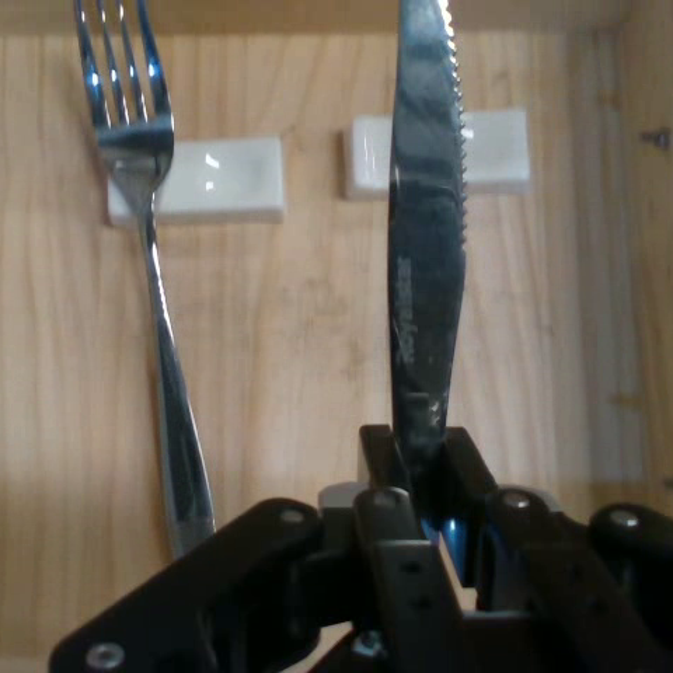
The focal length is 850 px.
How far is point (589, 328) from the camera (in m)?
0.362
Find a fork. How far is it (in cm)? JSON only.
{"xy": [152, 281], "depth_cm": 35.1}
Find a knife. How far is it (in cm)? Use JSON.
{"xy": [425, 281], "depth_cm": 16.8}
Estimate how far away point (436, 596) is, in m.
0.105
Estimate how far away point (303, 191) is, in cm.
37.5
